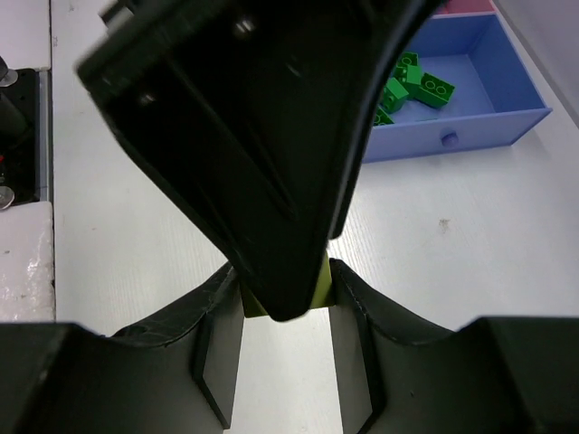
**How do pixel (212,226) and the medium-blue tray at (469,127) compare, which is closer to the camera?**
pixel (212,226)

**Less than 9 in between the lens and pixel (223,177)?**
Yes

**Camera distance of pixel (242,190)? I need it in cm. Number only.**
9.2

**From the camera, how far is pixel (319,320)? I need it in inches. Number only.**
14.6

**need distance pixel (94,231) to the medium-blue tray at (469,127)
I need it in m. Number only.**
0.443

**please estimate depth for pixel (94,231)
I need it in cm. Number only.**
39.2

